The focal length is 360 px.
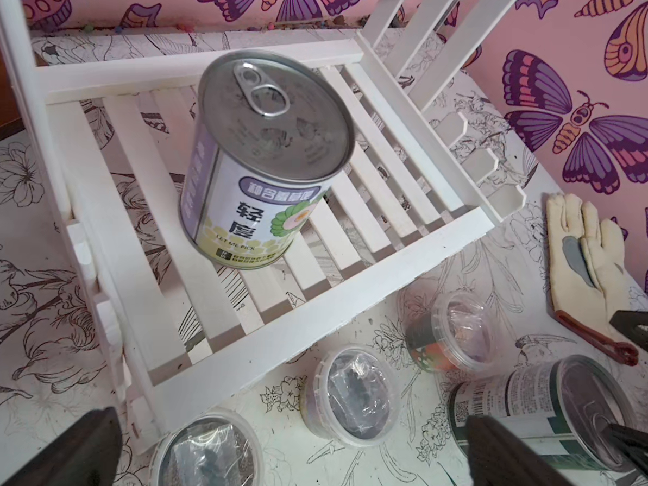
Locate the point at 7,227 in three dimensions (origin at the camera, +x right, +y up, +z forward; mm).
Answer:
(-263, 12, 281)

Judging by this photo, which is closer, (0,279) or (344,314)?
(344,314)

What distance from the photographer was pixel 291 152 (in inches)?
6.17

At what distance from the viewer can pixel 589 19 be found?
611mm

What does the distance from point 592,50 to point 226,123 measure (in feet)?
2.338

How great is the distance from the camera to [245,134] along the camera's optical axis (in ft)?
0.492

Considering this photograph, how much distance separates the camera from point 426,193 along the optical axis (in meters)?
0.319

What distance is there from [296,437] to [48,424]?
0.185 metres

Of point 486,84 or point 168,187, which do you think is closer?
point 168,187

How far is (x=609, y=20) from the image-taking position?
593 millimetres

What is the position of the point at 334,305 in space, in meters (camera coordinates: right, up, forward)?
(0.005, -0.034, 0.214)

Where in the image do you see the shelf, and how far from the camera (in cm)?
(295, 326), 19.9 cm

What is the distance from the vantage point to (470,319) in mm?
366

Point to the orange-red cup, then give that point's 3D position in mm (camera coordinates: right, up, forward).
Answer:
(451,329), at (116, -74, 354)

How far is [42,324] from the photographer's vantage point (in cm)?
26.5

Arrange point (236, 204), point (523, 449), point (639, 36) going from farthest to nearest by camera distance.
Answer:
1. point (639, 36)
2. point (236, 204)
3. point (523, 449)

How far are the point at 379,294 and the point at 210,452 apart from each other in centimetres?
13.9

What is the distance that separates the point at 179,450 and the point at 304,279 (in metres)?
0.123

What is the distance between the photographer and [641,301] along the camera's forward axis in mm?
612
